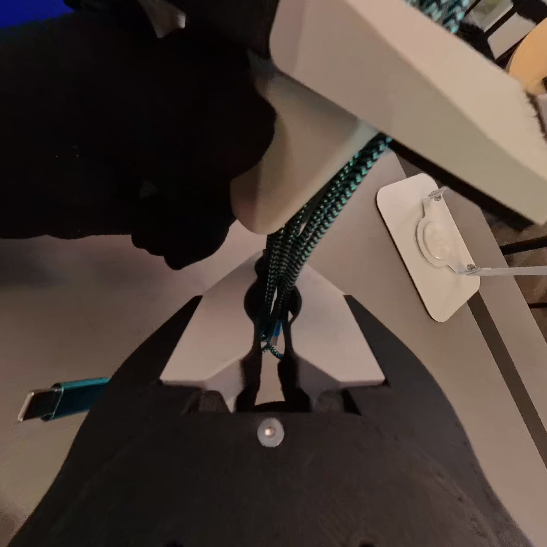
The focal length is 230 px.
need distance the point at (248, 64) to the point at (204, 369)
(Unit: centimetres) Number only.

8.1

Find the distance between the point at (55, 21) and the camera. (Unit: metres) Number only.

0.069

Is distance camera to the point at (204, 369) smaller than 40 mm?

no

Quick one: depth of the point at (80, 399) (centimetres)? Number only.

14.2

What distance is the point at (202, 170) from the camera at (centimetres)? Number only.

6.5

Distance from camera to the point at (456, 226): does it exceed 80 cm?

no

